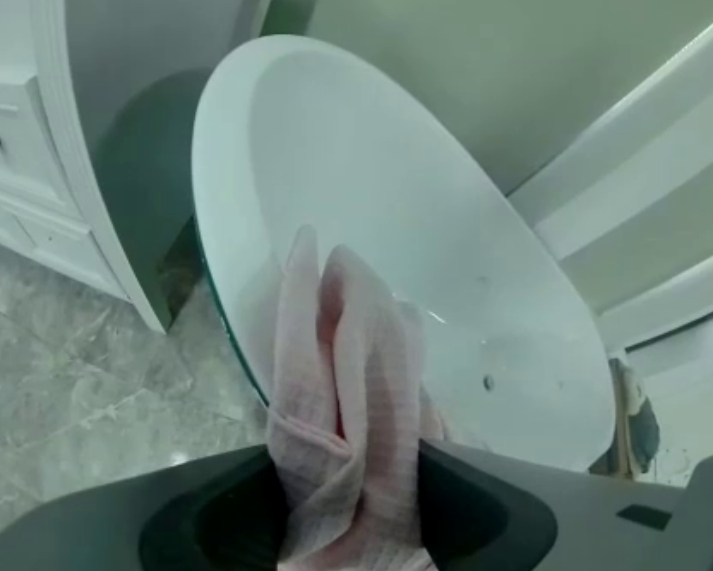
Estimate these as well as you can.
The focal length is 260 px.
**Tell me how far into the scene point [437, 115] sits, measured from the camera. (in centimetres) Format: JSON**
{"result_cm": 69.3}

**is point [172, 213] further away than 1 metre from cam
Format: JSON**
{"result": false}

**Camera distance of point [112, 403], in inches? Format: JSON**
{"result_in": 18.9}

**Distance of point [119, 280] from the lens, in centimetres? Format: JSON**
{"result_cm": 40.1}

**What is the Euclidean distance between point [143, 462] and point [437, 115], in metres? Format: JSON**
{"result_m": 1.268}

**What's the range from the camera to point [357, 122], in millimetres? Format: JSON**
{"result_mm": 421}

